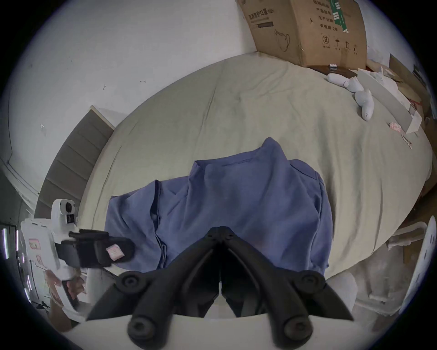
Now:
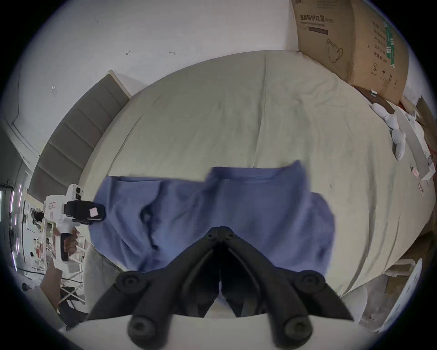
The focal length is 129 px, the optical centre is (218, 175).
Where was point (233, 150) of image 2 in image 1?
[180, 158]
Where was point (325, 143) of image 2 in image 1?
[261, 129]
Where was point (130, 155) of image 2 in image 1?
[115, 179]
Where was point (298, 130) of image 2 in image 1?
[235, 125]
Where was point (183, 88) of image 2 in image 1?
[152, 113]
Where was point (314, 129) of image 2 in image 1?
[250, 119]
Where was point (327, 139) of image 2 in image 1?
[263, 124]
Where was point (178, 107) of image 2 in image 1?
[147, 131]
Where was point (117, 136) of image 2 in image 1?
[105, 165]
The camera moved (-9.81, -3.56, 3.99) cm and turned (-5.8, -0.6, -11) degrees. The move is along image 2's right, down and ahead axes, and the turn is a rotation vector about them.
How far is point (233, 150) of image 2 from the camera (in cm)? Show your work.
Match in image 1: (180, 158)
Lens distortion: small
Corrected for the turn = (180, 158) rotated by (5.8, 0.6, 11) degrees = (186, 138)
Shift in x = 186 - 233 = -47 px
Pixels from centre = 186 - 218 = -32 px
Depth = (focal length · move right - pixels from centre · move ahead) / shift = (129 · (-9.81) - (-32) · 3.99) / (-47) = (-1265.49 - (-127.68)) / (-47) = -1137.81 / (-47) = 24.2 cm
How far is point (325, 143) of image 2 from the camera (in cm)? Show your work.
Match in image 1: (261, 129)
Lens distortion: too large to triangulate
Depth ≈ 18.6 cm
